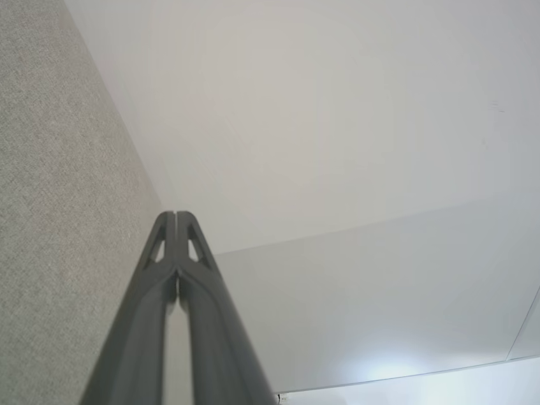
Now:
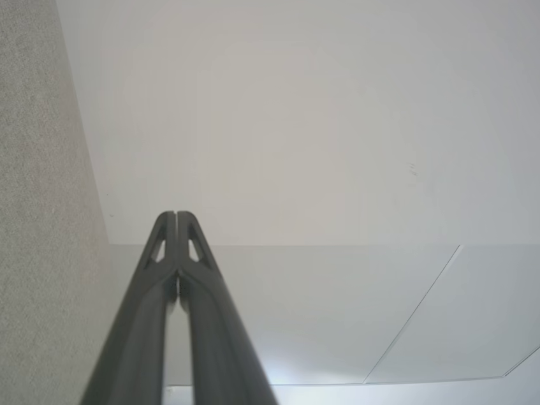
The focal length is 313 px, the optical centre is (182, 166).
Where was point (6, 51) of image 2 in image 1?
[61, 110]
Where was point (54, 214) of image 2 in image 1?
[131, 238]
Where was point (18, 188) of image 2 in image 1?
[96, 221]
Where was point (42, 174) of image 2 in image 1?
[113, 205]
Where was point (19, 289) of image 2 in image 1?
[115, 308]
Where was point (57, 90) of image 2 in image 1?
[110, 130]
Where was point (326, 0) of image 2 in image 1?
out of view
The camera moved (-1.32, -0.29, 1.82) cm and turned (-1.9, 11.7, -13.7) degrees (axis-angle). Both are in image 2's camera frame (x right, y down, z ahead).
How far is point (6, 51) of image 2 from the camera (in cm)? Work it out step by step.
In image 1: (61, 110)
Lens distortion: small
Without the rotation = (61, 110) rotated by (1.9, -11.7, 13.7) degrees = (0, 54)
Parallax in x = 0 - 6 = -6 px, too small to triangulate
Depth by eye ~ 22.3 cm
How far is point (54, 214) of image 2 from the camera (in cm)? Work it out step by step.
In image 1: (131, 238)
Lens distortion: small
Without the rotation = (131, 238) rotated by (1.9, -11.7, 13.7) degrees = (48, 209)
Parallax in x = 48 - 54 = -6 px, too small to triangulate
Depth by eye ~ 29.3 cm
